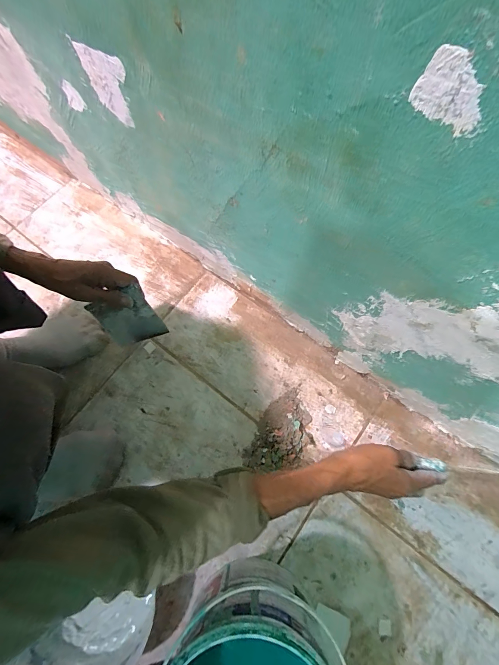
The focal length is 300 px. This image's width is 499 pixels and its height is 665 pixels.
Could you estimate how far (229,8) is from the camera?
0.642 ft

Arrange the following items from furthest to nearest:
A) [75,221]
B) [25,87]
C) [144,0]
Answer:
[75,221] > [25,87] > [144,0]

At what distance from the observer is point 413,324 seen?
0.330 metres

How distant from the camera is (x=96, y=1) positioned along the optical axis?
0.261 m

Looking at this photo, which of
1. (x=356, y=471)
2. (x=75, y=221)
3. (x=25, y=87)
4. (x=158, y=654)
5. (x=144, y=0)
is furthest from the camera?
(x=75, y=221)

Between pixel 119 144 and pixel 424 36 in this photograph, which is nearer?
pixel 424 36

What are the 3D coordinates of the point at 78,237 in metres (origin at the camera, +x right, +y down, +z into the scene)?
(-0.366, -0.203, 0.652)

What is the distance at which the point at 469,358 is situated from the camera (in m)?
0.316

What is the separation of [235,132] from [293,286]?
0.221m

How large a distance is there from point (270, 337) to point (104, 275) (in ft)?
0.952

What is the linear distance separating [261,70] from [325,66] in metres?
0.053

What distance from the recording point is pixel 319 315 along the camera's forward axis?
47.1 centimetres

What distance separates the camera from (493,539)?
0.443 m

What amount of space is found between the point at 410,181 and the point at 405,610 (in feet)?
1.787

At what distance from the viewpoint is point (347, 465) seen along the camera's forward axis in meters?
0.360

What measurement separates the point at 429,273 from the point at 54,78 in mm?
537

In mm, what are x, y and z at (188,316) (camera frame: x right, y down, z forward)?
(-115, -31, 580)

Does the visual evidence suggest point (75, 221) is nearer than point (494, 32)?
No

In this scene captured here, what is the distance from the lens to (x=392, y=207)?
0.767ft

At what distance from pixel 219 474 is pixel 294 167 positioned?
334 mm

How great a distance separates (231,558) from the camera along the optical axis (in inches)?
17.63

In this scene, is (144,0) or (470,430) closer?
(144,0)

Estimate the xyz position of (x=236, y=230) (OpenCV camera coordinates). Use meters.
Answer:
(-0.018, -0.143, 0.424)
